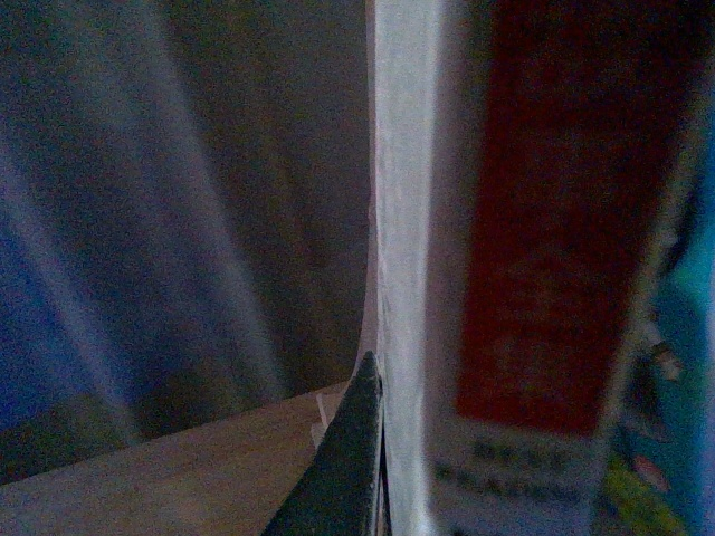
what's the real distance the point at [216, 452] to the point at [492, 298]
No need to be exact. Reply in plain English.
Roughly 357 mm in a straight line.
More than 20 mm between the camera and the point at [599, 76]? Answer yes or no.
Yes.
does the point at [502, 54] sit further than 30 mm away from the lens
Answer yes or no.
Yes.
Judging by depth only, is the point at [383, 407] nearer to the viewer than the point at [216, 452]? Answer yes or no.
Yes.
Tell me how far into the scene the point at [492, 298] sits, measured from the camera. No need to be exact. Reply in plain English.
Approximately 57 mm.
